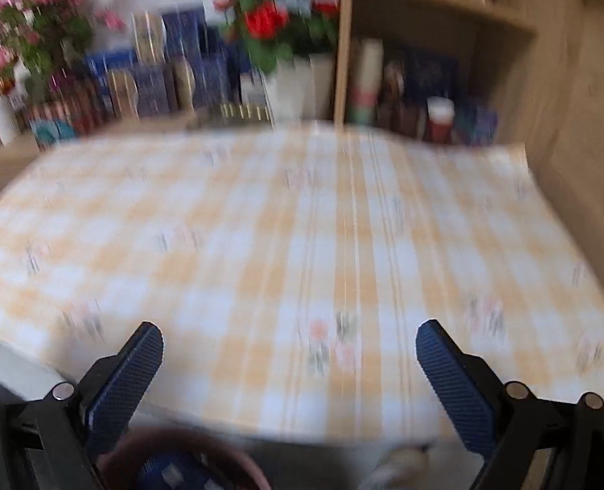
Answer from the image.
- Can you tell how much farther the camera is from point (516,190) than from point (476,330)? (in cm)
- 23.4 cm.
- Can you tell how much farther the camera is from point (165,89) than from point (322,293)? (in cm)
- 41.9 cm.
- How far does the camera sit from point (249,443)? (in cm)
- 62.6 cm.
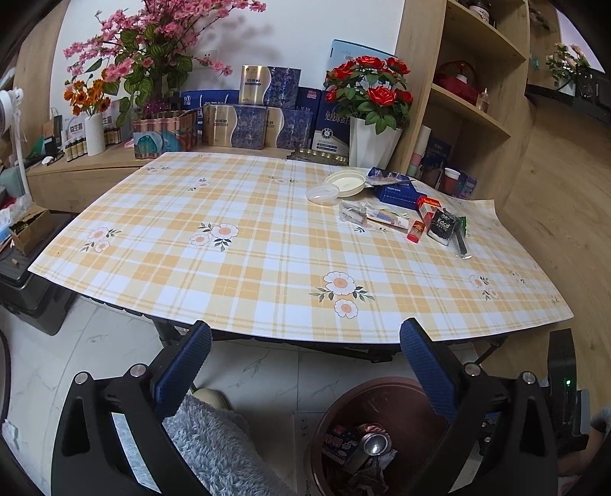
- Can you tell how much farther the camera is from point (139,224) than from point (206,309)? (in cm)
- 8.3 cm.
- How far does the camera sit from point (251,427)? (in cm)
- 49.1 cm.
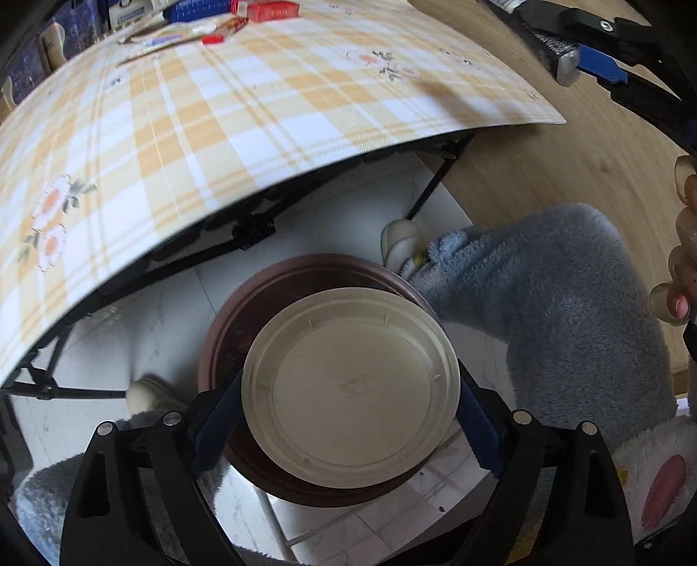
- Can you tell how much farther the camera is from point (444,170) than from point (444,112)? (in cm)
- 32.3 cm.
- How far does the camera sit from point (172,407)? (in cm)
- 38.3 cm.
